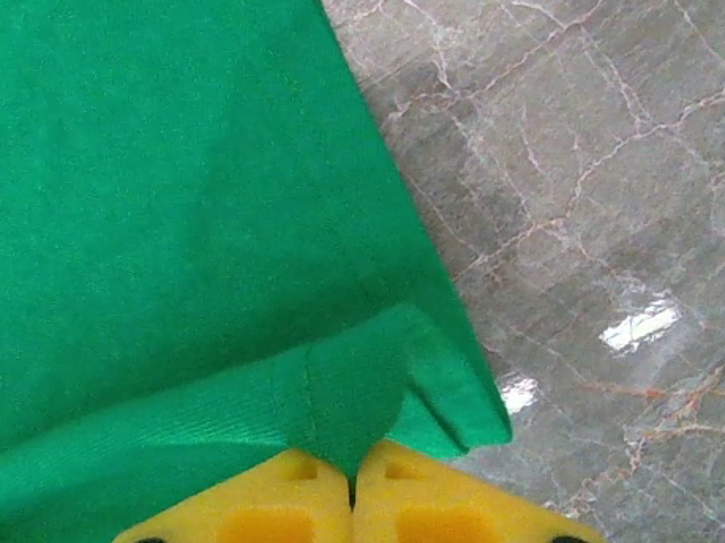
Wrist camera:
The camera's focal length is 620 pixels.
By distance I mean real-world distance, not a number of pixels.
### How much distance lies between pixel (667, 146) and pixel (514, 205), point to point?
Close to 4 cm.

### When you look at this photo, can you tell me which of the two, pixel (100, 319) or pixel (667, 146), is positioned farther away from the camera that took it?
That's pixel (100, 319).

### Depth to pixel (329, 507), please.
Roughly 7 cm.

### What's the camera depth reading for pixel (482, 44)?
14 cm, roughly.

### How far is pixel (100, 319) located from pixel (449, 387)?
Approximately 9 cm.

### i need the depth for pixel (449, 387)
About 15 cm from the camera.

